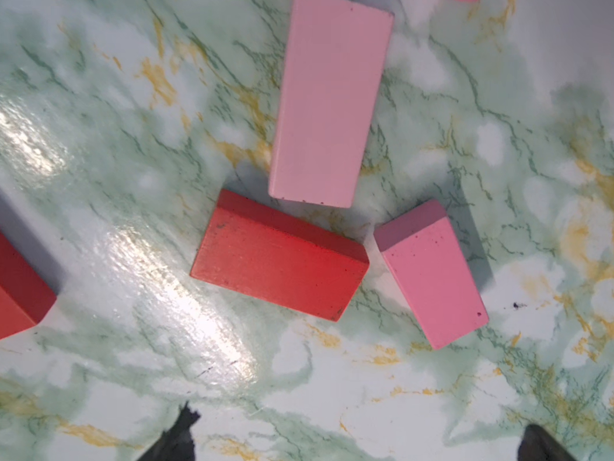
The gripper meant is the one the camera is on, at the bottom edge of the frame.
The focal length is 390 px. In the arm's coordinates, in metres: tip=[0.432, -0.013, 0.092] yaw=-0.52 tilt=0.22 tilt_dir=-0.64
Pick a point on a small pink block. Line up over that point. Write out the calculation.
Small pink block: at (418, 245)
Where the gripper would land: (312, 283)
Error right in the image ≈ 0.041 m
Error up in the image ≈ 0.012 m
Image right, in the arm's axes = (cos(yaw), sin(yaw)) = (cos(-0.52), sin(-0.52)) = (0.868, -0.497)
Image up, in the arm's axes = (-sin(yaw), cos(yaw)) = (0.497, 0.868)
Move = error right · image right + error up · image up = 0.041 · (0.868, -0.497) + 0.012 · (0.497, 0.868) = (0.042, -0.010) m
Goal = tip + move = (0.432, -0.013) + (0.042, -0.010) = (0.474, -0.023) m
Length of the move = √(0.042² + (-0.010)²) = 0.043 m
Lined up before moving (within 0.02 m)? 0.043 ≥ 0.02, so no
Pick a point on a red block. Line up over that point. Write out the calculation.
Red block: at (267, 255)
Where the gripper would land: (312, 283)
Error right in the image ≈ -0.016 m
Error up in the image ≈ 0.014 m
Image right, in the arm's axes = (cos(yaw), sin(yaw)) = (cos(-0.52), sin(-0.52)) = (0.868, -0.497)
Image up, in the arm's axes = (-sin(yaw), cos(yaw)) = (0.497, 0.868)
Move = error right · image right + error up · image up = -0.016 · (0.868, -0.497) + 0.014 · (0.497, 0.868) = (-0.007, 0.020) m
Goal = tip + move = (0.432, -0.013) + (-0.007, 0.020) = (0.425, 0.007) m
Length of the move = √((-0.007)² + 0.020²) = 0.021 m
Lined up before moving (within 0.02 m)? 0.021 ≥ 0.02, so no
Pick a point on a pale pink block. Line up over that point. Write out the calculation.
Pale pink block: at (340, 31)
Where the gripper would land: (312, 283)
Error right in the image ≈ 0.012 m
Error up in the image ≈ 0.082 m
Image right, in the arm's axes = (cos(yaw), sin(yaw)) = (cos(-0.52), sin(-0.52)) = (0.868, -0.497)
Image up, in the arm's axes = (-sin(yaw), cos(yaw)) = (0.497, 0.868)
Move = error right · image right + error up · image up = 0.012 · (0.868, -0.497) + 0.082 · (0.497, 0.868) = (0.051, 0.065) m
Goal = tip + move = (0.432, -0.013) + (0.051, 0.065) = (0.483, 0.052) m
Length of the move = √(0.051² + 0.065²) = 0.083 m
Lined up before moving (within 0.02 m)? 0.083 ≥ 0.02, so no
